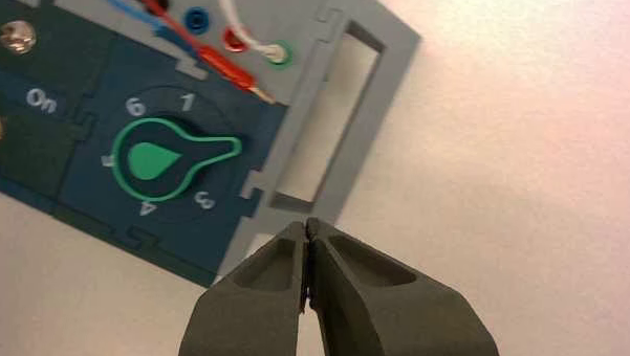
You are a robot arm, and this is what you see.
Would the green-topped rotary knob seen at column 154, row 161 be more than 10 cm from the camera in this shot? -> Yes.
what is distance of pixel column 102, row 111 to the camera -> 22.4 cm.
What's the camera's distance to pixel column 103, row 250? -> 32.4 cm.
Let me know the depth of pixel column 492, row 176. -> 31.2 cm.
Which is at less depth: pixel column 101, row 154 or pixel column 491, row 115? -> Pixel column 101, row 154.
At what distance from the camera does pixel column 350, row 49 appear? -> 29.9 cm.
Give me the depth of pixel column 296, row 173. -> 31.3 cm.
